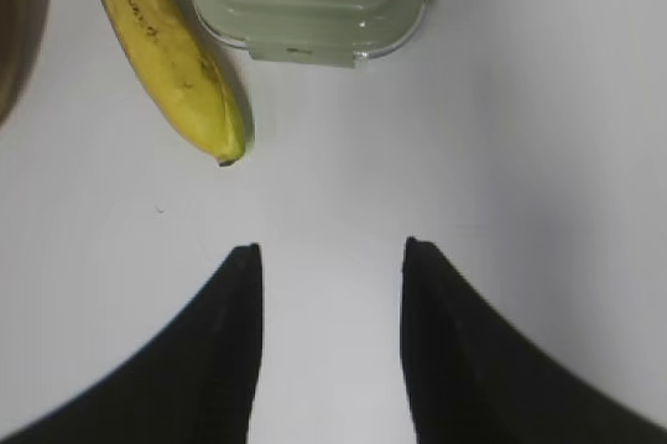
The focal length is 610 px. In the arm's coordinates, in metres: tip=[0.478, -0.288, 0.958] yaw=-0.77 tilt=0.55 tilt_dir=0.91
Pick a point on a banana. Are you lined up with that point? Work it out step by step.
Banana: at (180, 74)
Going straight down, the gripper lands at: (348, 252)
Gap right in the image ≈ -0.073 m
Gap up in the image ≈ 0.081 m
Image right, in the arm's axes = (cos(yaw), sin(yaw)) = (cos(-0.77), sin(-0.77)) = (0.718, -0.696)
Image up, in the arm's axes = (-sin(yaw), cos(yaw)) = (0.696, 0.718)
Move = gap right × image right + gap up × image up = -0.073 × (0.718, -0.696) + 0.081 × (0.696, 0.718) = (0.004, 0.109) m
Target = tip + move = (0.478, -0.288) + (0.004, 0.109) = (0.482, -0.179) m
Length of the move = √(0.004² + 0.109²) = 0.109 m
Lined up (within 0.02 m)? 0.109 ≥ 0.02, so no
